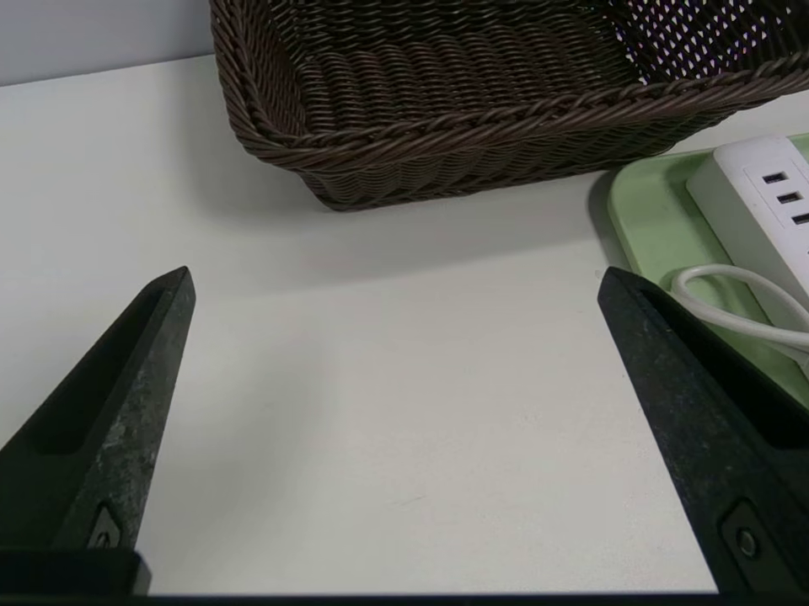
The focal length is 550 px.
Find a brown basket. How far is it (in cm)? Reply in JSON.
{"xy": [415, 99], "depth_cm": 36.8}
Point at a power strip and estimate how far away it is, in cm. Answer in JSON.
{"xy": [789, 234], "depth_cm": 28.3}
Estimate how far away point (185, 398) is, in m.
0.30
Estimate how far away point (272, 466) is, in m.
0.28
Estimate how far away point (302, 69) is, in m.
0.38
